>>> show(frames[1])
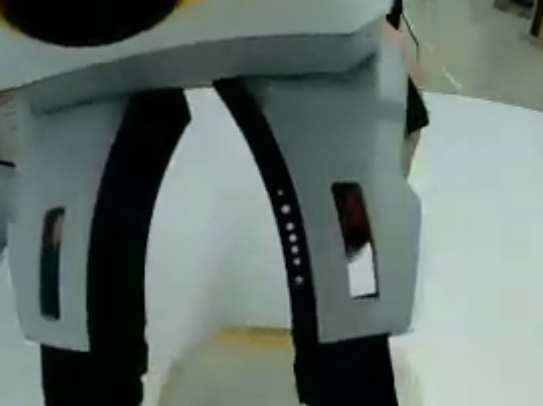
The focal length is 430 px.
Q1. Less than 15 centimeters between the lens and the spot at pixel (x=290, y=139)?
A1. Yes.

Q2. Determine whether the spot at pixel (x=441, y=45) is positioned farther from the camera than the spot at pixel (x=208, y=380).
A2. Yes.

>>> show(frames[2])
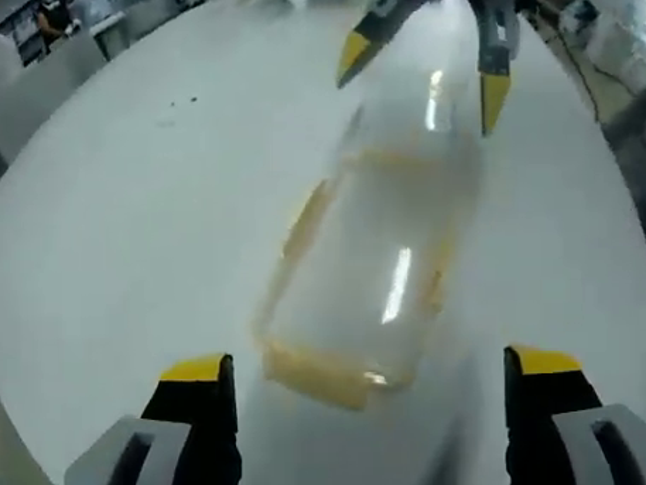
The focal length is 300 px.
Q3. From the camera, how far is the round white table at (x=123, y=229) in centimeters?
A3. 25.2

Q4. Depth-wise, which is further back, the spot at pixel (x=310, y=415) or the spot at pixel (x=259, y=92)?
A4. spot at pixel (x=259, y=92)

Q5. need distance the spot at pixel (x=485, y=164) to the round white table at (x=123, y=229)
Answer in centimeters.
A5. 36.3

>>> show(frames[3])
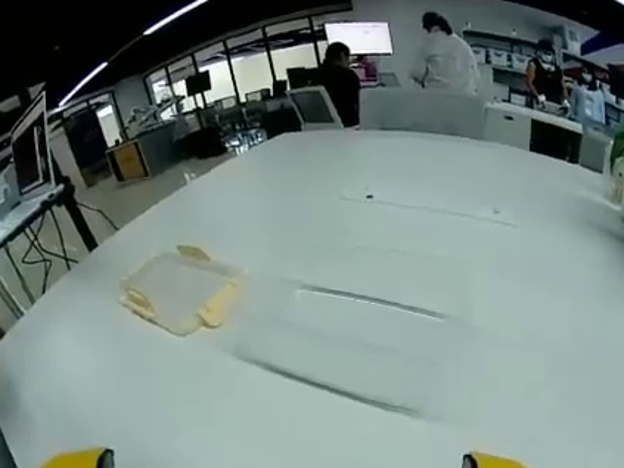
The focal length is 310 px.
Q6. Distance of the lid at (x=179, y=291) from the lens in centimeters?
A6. 35.5

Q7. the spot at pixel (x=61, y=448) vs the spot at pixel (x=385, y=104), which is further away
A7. spot at pixel (x=385, y=104)

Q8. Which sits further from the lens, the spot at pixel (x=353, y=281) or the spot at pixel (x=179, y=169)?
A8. spot at pixel (x=179, y=169)

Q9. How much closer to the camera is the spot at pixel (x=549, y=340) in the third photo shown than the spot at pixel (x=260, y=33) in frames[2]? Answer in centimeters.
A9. 27.7

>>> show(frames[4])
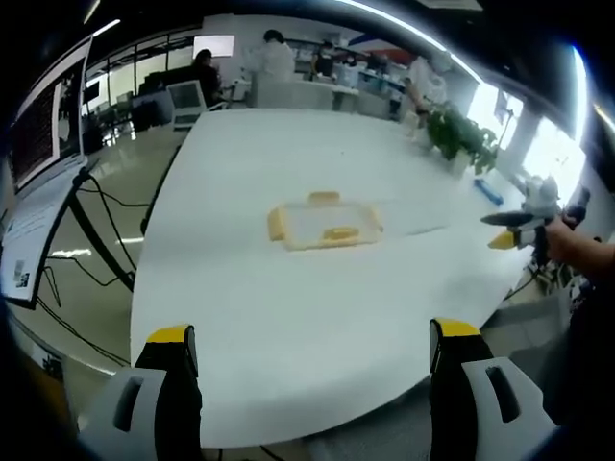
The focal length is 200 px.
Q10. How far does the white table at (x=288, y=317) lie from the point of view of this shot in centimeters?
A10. 23.4

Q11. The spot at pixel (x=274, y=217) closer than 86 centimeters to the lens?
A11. Yes.

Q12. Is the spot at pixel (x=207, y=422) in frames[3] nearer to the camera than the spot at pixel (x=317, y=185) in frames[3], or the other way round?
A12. spot at pixel (x=207, y=422) in frames[3]

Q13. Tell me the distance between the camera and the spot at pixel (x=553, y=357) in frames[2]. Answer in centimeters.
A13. 7.7

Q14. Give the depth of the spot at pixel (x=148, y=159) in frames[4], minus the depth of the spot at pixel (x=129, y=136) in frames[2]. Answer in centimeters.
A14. 151.8

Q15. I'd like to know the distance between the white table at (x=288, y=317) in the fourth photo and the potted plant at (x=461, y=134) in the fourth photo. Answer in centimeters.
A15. 89.3

